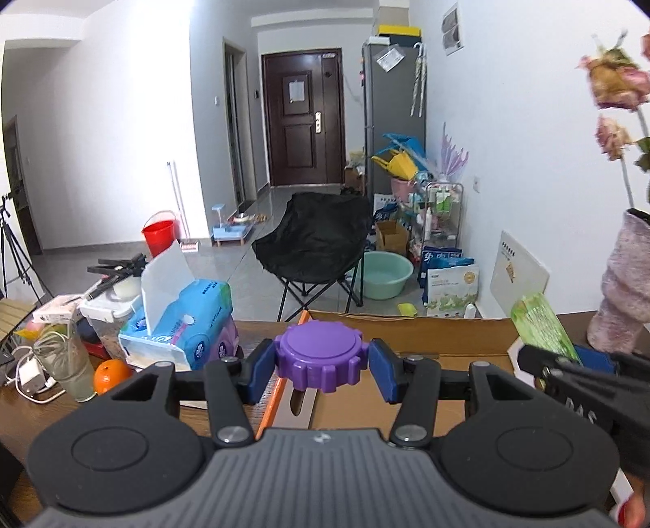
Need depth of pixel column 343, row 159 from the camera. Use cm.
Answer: 425.9 cm
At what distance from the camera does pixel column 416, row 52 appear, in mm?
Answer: 2099 mm
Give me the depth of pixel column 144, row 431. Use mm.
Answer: 53 mm
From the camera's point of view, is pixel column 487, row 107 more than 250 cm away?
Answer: no
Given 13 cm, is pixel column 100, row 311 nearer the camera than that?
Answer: no
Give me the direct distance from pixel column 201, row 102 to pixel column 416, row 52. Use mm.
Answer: 1953 mm
